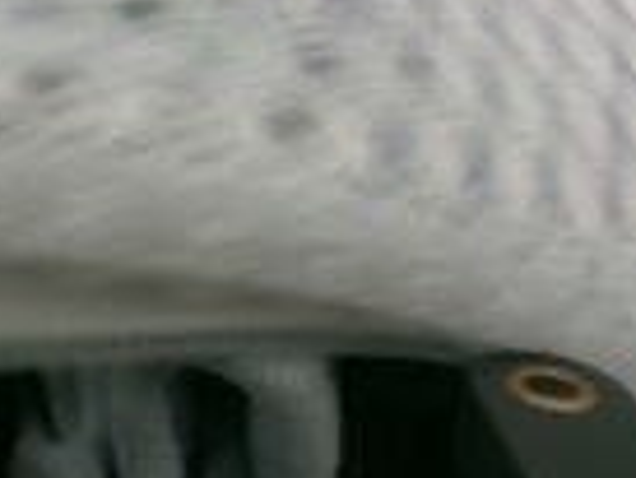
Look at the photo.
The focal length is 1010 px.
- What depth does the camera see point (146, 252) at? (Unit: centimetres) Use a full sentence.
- In this image, the depth of point (146, 252) is roughly 7.0cm.
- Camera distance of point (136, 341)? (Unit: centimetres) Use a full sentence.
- Measured from the camera, point (136, 341) is 7.4cm away.
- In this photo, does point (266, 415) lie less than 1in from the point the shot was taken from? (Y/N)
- N
